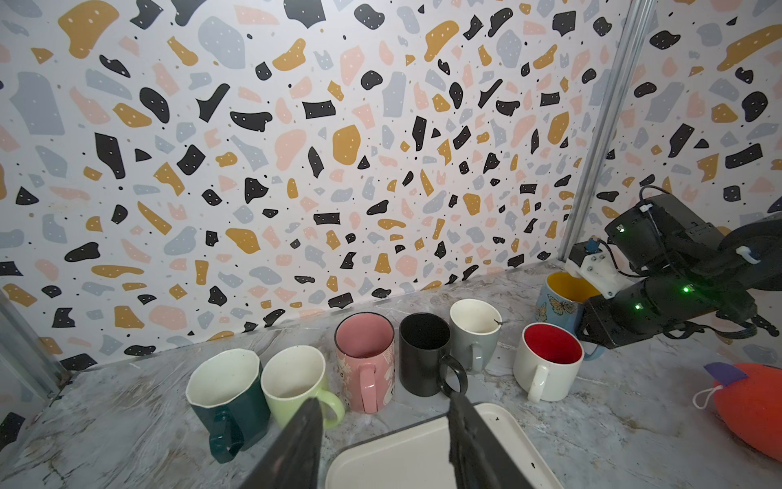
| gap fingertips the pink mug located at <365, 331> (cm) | 35.1 |
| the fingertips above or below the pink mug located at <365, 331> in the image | below |
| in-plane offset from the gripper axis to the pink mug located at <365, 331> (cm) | 2.9 left, 20.9 down |
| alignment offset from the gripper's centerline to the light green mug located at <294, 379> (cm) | 13.2 left, 24.7 down |
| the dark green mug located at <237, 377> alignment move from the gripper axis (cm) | 20.7 left, 23.0 down |
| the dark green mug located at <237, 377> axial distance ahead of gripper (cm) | 21.8 |
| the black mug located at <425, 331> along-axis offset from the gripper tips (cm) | 30.7 |
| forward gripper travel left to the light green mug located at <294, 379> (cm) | 22.9 |
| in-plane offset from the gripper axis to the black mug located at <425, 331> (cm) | 7.2 right, 23.3 down |
